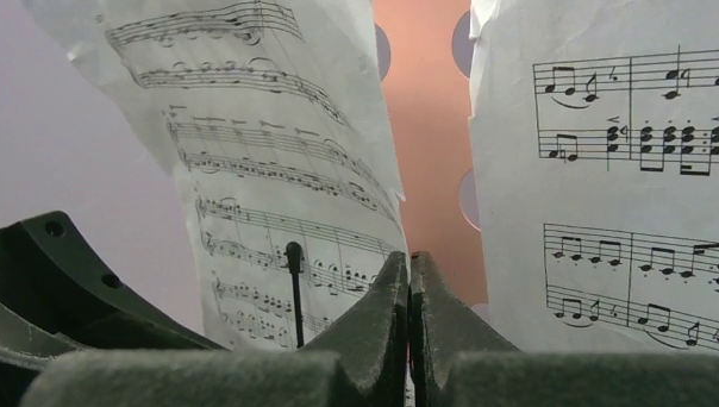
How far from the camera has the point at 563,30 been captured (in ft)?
0.371

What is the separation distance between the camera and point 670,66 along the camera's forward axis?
10.1cm

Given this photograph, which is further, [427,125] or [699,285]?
[427,125]

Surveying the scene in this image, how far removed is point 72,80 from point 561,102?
20.02 inches

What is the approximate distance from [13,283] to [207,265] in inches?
3.10

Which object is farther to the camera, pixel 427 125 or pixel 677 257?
pixel 427 125

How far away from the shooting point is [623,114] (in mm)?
110

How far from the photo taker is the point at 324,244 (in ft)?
0.656

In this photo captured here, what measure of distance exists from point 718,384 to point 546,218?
10.0 centimetres

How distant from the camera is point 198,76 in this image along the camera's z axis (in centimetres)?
19.5

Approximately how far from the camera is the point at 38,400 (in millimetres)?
35

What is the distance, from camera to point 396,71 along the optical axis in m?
0.189

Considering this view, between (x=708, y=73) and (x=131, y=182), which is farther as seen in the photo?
(x=131, y=182)

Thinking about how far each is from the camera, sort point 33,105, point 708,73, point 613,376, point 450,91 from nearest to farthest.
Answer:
point 613,376 → point 708,73 → point 450,91 → point 33,105

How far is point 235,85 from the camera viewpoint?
188mm

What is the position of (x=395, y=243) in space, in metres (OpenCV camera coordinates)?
(0.012, 0.013, 0.170)

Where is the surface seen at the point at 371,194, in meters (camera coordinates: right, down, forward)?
(0.004, -0.003, 0.166)

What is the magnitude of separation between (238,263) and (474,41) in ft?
0.521

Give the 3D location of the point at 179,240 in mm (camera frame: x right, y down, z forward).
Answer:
(-197, 42, 594)

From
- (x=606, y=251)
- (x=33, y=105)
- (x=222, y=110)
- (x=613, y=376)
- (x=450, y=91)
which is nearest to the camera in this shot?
(x=613, y=376)

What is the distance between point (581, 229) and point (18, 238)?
0.213 metres

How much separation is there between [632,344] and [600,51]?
0.072 metres

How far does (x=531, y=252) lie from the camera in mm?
132
